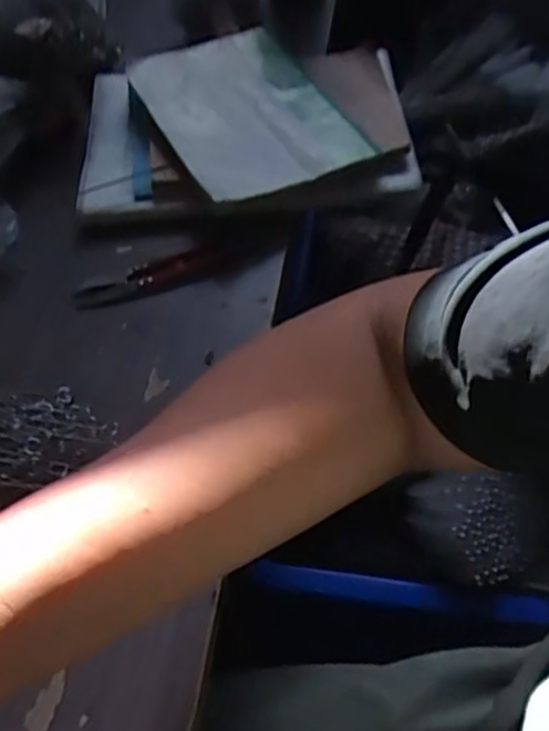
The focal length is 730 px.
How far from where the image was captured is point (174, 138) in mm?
560

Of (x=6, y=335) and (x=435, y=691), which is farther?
(x=6, y=335)

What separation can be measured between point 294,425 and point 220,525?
0.05 m

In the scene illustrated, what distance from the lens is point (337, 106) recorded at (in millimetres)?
569

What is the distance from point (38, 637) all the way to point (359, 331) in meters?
0.17

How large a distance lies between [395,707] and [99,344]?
0.966ft

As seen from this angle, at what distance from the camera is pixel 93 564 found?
0.25 meters

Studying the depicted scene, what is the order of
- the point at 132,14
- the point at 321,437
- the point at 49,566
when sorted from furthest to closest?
the point at 132,14
the point at 321,437
the point at 49,566

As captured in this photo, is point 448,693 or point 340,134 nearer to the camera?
point 448,693

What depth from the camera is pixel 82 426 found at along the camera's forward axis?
0.43 metres

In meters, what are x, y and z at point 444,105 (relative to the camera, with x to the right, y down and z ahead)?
(0.185, -0.282, 0.787)

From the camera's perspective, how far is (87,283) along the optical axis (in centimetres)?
52.0

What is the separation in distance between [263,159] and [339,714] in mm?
378

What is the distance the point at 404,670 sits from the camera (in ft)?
1.49

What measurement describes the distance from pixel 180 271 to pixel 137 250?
4.2 cm

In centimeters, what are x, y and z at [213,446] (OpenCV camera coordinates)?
(-2.4, 3.1, 28.3)

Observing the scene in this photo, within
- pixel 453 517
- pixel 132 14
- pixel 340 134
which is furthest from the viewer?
pixel 132 14

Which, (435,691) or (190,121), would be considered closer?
(435,691)

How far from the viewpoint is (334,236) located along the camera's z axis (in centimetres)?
72.2

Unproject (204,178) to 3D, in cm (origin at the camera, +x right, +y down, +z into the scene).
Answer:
(-5.1, -13.5, 52.9)

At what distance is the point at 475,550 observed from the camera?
19.38 inches

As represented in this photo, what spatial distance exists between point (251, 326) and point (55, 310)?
0.14 m

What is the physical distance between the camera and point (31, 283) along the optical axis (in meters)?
0.52
